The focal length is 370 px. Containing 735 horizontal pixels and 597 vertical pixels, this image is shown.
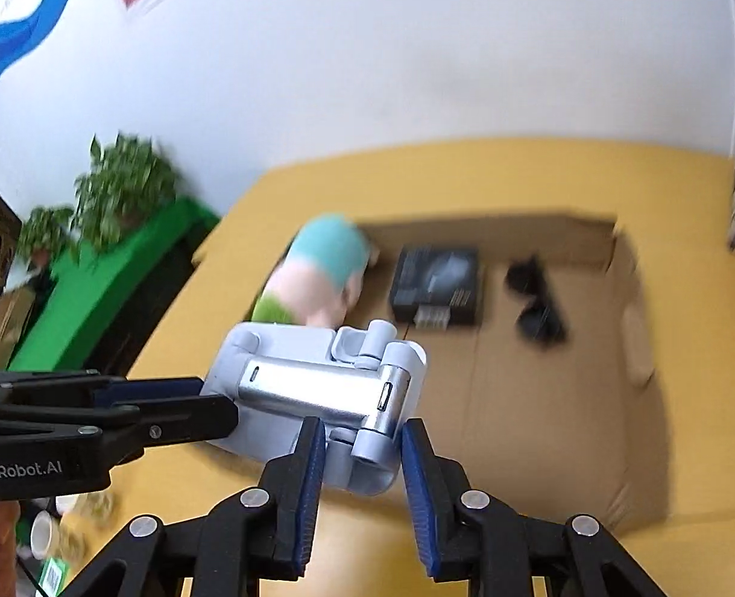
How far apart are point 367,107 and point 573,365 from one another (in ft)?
2.416

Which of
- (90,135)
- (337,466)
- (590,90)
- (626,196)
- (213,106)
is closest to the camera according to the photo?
(337,466)

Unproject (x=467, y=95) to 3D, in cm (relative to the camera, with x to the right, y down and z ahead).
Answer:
(22.3, -45.7, 72.2)

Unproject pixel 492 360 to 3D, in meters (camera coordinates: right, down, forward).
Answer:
(0.133, 0.065, 0.376)

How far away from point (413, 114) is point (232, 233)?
1.640 feet

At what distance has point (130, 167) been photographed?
924 mm

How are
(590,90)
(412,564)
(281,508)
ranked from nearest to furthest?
(281,508), (412,564), (590,90)

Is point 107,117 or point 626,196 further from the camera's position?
point 107,117

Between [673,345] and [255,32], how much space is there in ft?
3.299

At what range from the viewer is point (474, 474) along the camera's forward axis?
11.68 inches

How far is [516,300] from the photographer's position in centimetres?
42.2

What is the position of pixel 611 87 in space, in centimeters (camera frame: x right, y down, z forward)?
(52.7, -47.0, 57.9)

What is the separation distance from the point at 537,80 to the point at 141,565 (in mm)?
890

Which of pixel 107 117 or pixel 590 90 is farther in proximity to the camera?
pixel 107 117

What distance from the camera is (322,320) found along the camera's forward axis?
0.415 metres

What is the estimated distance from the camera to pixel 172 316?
63.4 centimetres

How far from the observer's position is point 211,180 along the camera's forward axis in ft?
3.597

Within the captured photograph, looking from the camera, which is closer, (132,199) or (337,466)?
(337,466)

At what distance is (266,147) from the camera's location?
0.961 metres

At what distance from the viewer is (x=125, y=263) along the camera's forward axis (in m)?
0.944

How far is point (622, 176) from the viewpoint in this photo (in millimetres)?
555

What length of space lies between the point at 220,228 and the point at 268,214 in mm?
134

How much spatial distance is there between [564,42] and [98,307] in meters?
1.320
